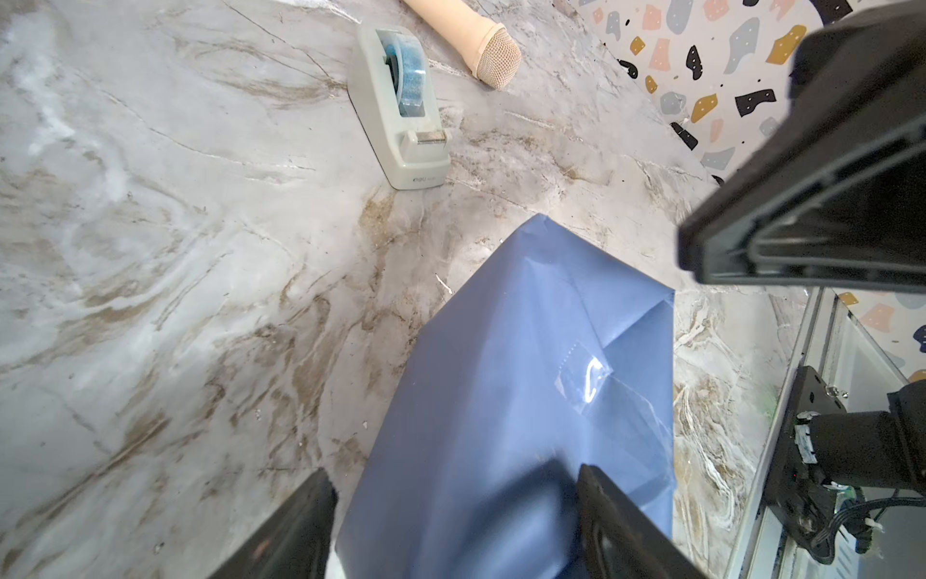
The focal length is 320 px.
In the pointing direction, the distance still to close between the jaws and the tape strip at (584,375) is 0.02 m.
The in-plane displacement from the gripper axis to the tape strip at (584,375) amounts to 0.04 m to the right and 0.02 m up.
